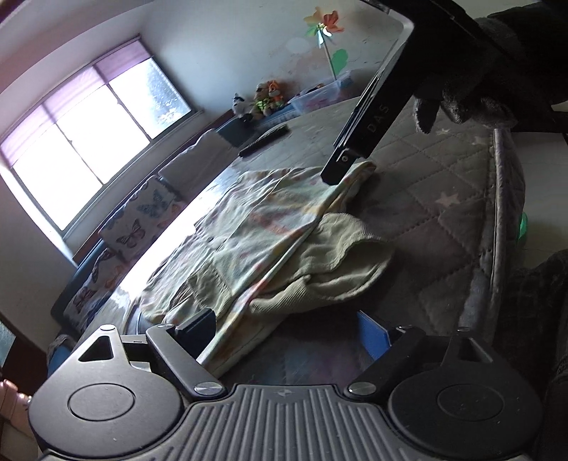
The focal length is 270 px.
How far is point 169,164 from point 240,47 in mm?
1178

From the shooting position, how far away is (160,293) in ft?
1.25

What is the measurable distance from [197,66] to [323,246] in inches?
111.29

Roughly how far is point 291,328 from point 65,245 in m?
2.57

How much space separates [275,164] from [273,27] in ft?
5.73

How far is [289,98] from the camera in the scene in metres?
1.93

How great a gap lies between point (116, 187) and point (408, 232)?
107.43 inches

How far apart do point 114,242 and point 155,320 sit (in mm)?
1633

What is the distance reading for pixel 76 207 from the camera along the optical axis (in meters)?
2.02

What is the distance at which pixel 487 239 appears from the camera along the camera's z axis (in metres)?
0.14

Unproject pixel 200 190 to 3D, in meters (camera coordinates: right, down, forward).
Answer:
(-0.639, -0.441, 1.868)

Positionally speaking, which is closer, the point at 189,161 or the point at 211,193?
the point at 211,193

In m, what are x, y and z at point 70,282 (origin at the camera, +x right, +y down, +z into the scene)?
(-1.543, 0.240, 1.416)

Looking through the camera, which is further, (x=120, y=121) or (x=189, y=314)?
(x=120, y=121)

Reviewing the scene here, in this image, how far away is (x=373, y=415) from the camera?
46mm

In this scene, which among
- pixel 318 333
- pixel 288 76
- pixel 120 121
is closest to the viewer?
pixel 318 333

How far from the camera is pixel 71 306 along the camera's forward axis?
4.428 feet

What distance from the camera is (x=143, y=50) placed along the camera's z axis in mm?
2065

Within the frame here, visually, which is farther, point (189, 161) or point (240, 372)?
point (189, 161)

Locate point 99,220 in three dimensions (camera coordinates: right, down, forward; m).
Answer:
(-1.802, -0.280, 2.086)

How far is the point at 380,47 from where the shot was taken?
3.911ft

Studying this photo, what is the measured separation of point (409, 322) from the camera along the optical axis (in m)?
0.14

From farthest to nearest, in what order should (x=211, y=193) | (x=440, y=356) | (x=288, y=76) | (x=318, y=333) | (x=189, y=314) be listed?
(x=288, y=76)
(x=211, y=193)
(x=189, y=314)
(x=318, y=333)
(x=440, y=356)
